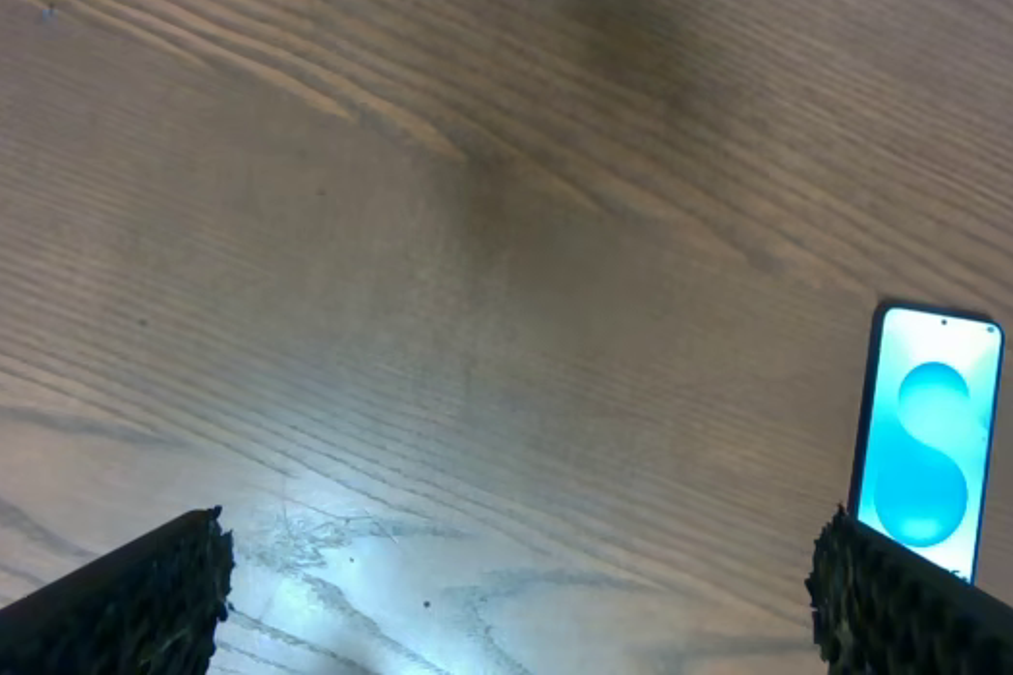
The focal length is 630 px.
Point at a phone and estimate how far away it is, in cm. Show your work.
Location: (936, 347)
Edge pixels: (859, 432), (989, 450)
Size in the image = sqrt((989 - 859)^2 + (450 - 432)^2) = 131 px
Real size ≈ 7.5 cm
Distance from the camera = focal length * real size / size in the image = 630 * 7.5 / 131 = 36.1 cm
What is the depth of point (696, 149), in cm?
34.1
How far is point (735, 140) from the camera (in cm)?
34.4
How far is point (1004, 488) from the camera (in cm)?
35.7
